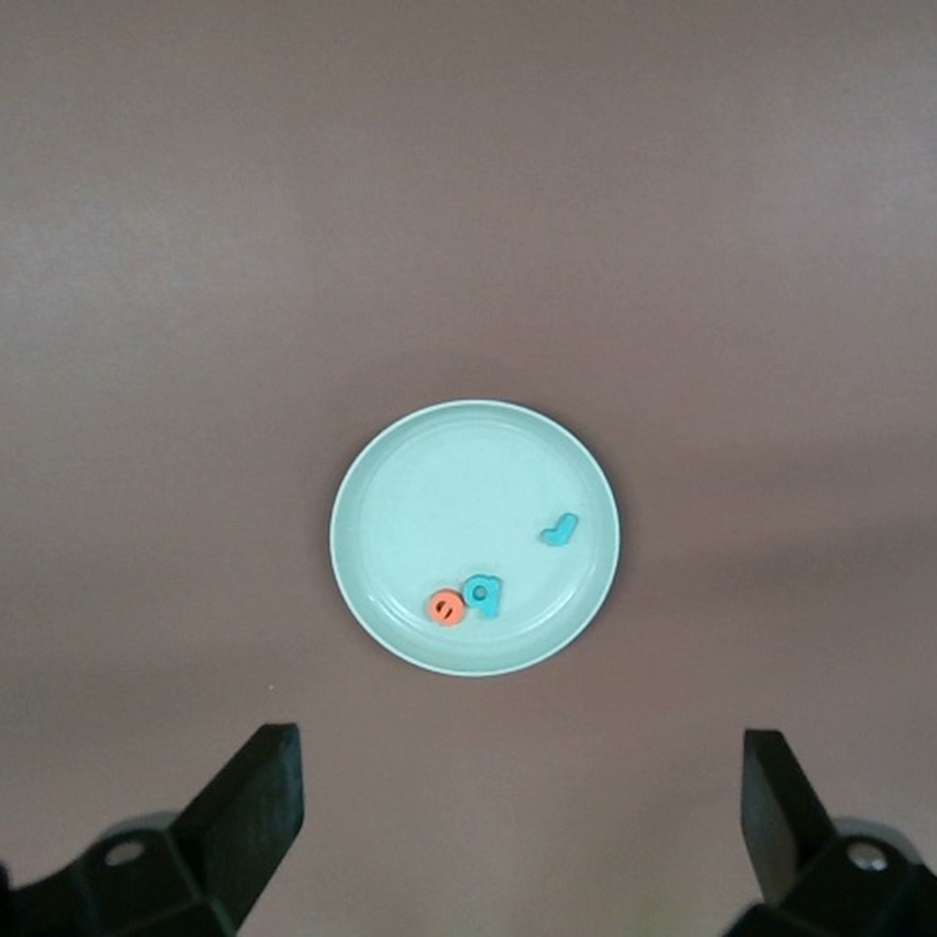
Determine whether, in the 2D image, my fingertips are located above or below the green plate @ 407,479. In the 2D image, the fingertips are below the green plate @ 407,479.
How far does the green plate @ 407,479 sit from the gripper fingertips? The Euclidean distance from the gripper fingertips to the green plate @ 407,479 is 38.9cm.
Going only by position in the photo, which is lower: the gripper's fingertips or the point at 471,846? The point at 471,846 is lower in the photo.
